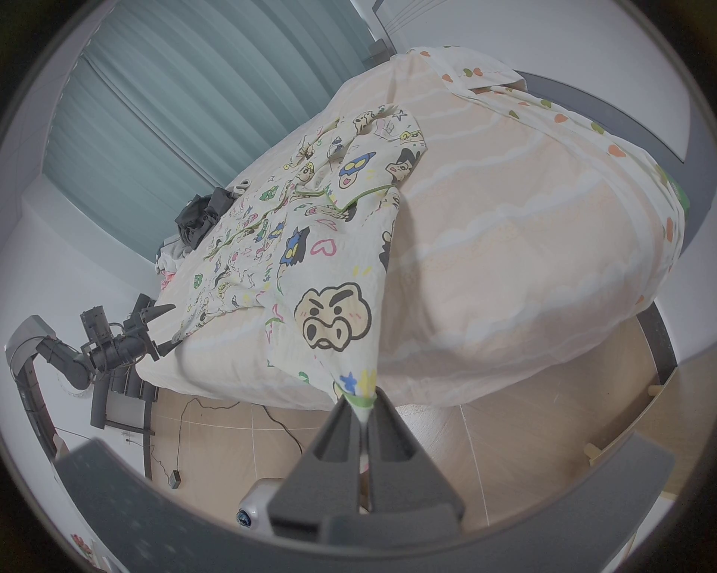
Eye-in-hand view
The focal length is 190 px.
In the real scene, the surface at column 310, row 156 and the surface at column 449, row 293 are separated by 17 inches, point to point.
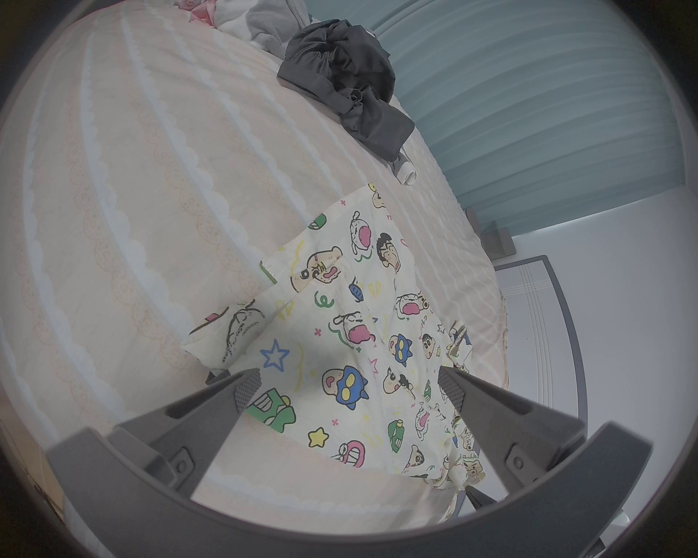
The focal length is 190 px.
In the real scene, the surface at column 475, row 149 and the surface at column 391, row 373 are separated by 57 inches, point to point.
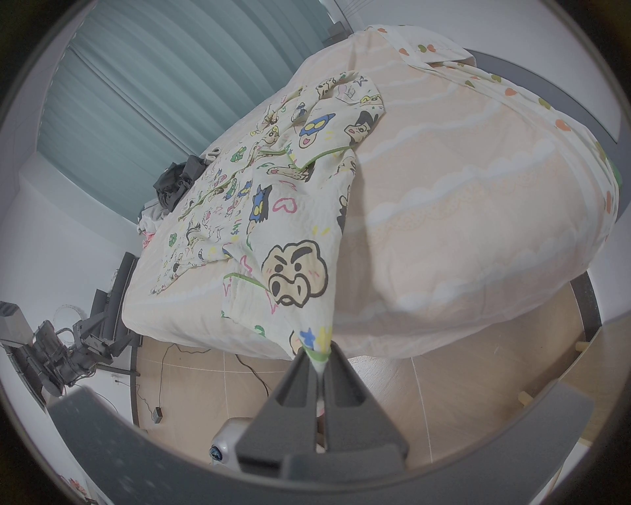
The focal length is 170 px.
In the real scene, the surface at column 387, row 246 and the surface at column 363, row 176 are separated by 3 inches, point to point.
